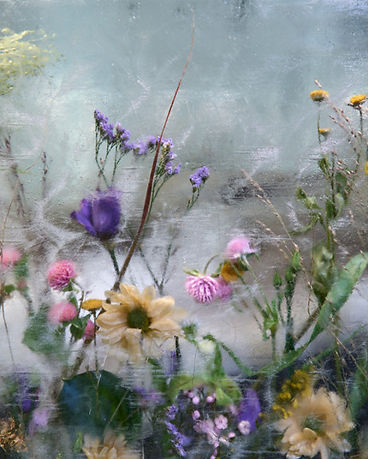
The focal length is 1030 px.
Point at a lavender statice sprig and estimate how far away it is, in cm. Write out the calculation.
Position in the image: (163, 169)
Edge pixels: (147, 219), (170, 139)
Size in the image = sqrt((170 - 147)^2 + (219 - 139)^2) = 83 px
Actual size ≈ 6.0 cm
Distance from the camera = focal length * actual size / size in the image = 1030 * 6.0 / 83 = 74.5 cm
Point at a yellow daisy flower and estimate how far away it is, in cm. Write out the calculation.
Position in the image: (138, 321)
Edge pixels: (97, 318), (179, 325)
Size in the image = sqrt((179 - 97)^2 + (325 - 318)^2) = 82 px
Actual size ≈ 5.9 cm
Distance from the camera = focal length * actual size / size in the image = 1030 * 5.9 / 82 = 74.1 cm
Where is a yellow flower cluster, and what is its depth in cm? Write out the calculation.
Position in the image: (293, 391)
Edge pixels: (278, 411), (308, 372)
Size in the image = sqrt((308 - 278)^2 + (411 - 372)^2) = 49 px
Actual size ≈ 3.6 cm
Distance from the camera = focal length * actual size / size in the image = 1030 * 3.6 / 49 = 75.7 cm
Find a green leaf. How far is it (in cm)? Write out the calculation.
Position in the image: (98, 403)
Edge pixels: (59, 395), (140, 413)
Size in the image = sqrt((140 - 59)^2 + (413 - 395)^2) = 83 px
Actual size ≈ 6.1 cm
Distance from the camera = focal length * actual size / size in the image = 1030 * 6.1 / 83 = 75.7 cm
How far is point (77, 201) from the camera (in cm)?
74.4
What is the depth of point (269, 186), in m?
0.75
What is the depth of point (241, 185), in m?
0.75
